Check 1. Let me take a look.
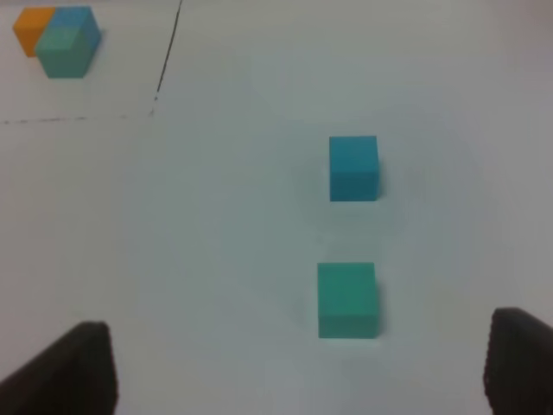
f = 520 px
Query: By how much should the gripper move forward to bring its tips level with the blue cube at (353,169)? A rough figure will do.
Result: 260 mm
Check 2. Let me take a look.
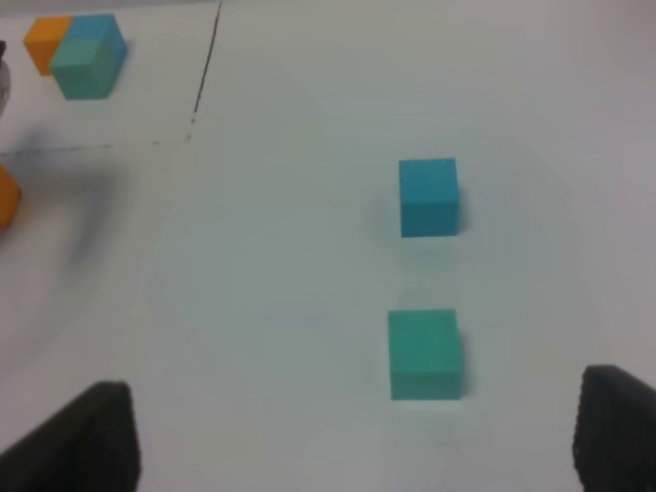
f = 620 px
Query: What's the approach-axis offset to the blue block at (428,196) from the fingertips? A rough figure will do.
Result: 260 mm
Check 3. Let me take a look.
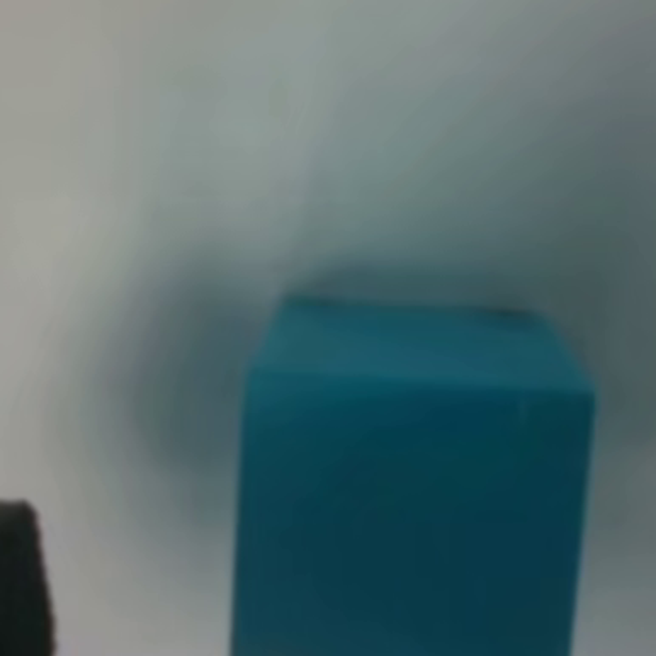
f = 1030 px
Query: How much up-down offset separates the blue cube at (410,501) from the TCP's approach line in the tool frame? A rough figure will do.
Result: up: 7 mm
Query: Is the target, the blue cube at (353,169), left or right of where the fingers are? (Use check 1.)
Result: right
